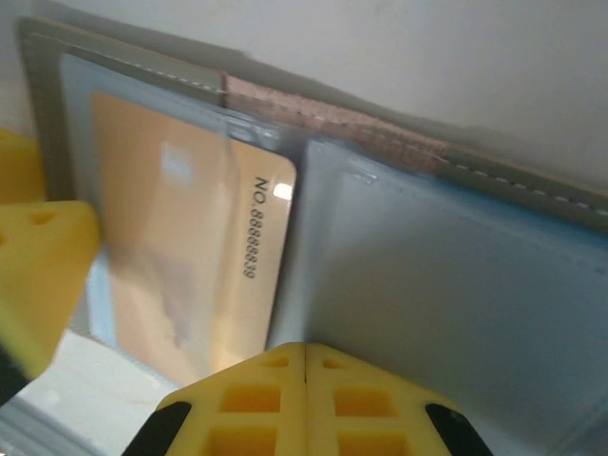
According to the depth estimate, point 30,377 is 0.09 m from the camera.
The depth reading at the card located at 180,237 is 0.09 m.
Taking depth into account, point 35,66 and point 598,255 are 0.13 m apart.
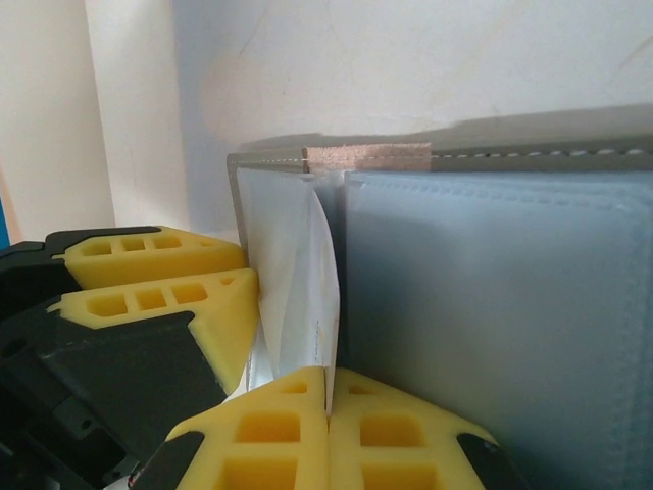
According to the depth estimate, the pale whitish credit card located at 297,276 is 0.11 m from the camera.
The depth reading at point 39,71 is 0.53 m.
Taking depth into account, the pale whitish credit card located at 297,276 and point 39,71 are 0.61 m apart.
